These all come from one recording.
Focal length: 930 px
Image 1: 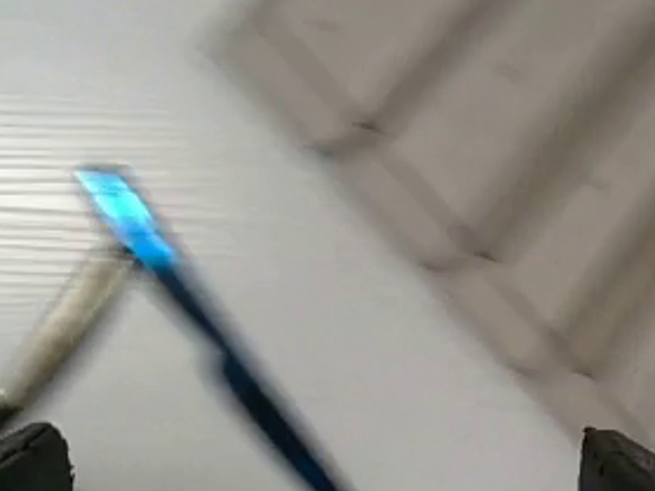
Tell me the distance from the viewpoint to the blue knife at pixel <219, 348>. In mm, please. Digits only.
424
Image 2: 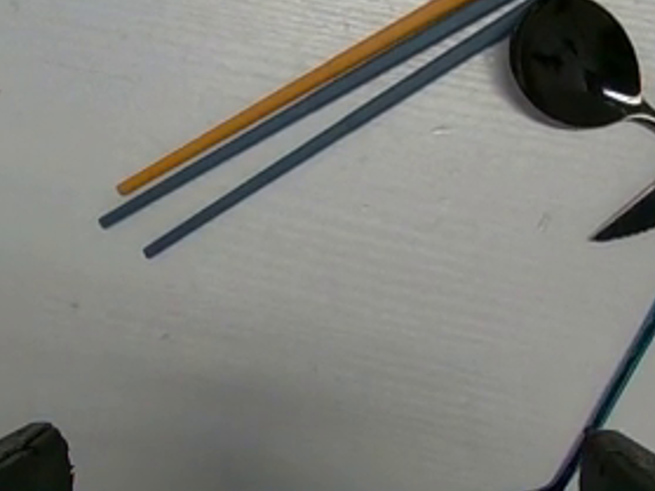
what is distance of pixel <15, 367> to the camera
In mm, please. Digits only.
339
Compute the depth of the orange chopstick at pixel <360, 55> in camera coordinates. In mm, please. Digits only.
325
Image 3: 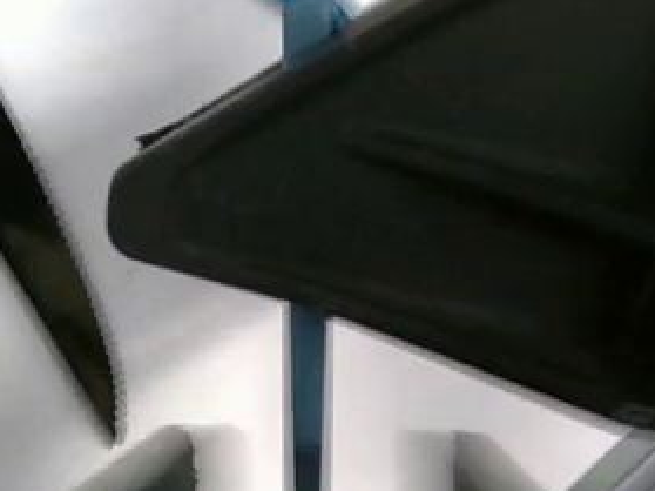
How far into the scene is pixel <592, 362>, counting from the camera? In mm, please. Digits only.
117
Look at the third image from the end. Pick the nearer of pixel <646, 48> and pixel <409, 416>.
pixel <409, 416>
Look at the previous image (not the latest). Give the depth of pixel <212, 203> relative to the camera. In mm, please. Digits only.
332
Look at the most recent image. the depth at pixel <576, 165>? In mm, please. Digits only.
113
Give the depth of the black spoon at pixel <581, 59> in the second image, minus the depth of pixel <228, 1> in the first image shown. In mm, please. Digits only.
-130
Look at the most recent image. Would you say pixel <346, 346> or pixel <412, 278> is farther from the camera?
pixel <346, 346>
